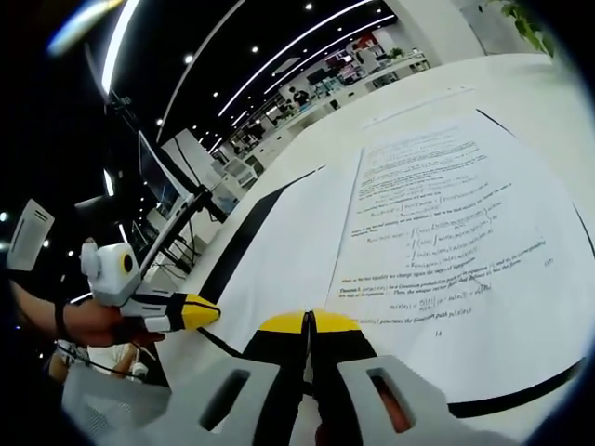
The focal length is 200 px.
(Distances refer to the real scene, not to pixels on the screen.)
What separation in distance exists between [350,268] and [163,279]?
1.62 meters

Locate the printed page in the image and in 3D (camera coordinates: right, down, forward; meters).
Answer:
(437, 232), at (0.084, 0.003, 0.104)

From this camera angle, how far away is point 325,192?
0.25 meters

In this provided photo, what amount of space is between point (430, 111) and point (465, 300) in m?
0.33

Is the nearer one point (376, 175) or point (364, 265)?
point (364, 265)

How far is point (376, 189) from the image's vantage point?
0.18 metres

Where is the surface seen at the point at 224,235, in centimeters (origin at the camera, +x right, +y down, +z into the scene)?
(-20.0, 2.0, 46.2)

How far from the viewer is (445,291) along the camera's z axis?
77mm

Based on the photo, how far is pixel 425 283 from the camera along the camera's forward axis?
0.292 ft

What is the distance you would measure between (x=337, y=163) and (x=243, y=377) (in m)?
0.31

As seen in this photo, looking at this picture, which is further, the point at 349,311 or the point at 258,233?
the point at 258,233

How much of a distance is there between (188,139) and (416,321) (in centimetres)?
526.9

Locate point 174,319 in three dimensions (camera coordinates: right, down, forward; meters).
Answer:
(-0.153, 0.108, 0.175)

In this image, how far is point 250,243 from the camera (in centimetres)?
30.5

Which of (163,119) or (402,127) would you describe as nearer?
(402,127)

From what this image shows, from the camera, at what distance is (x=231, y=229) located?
462 mm

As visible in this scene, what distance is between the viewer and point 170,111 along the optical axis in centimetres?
270.5

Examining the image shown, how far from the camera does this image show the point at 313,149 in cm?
50.5
